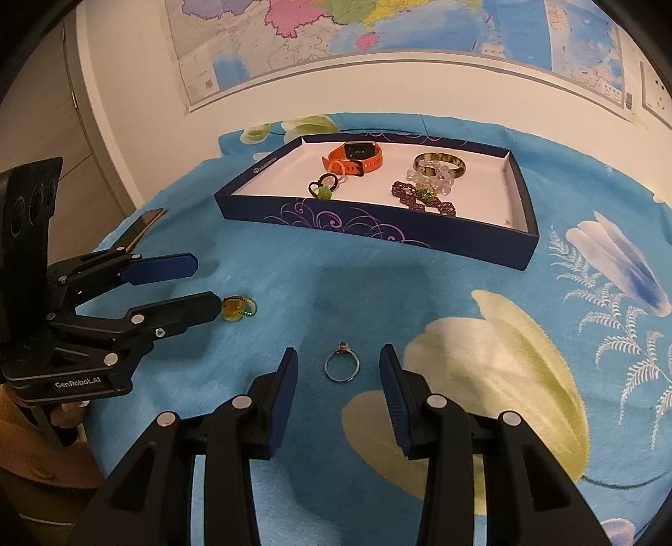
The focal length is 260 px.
The depth of the dark blue tray at <378, 228> is 18.5 cm.
The estimated depth of the spot at <405, 331> from the camera is 13.8 cm.
Between the spot at <463, 316> and the spot at <298, 458>, the nearer to the camera turns out to be the spot at <298, 458>.
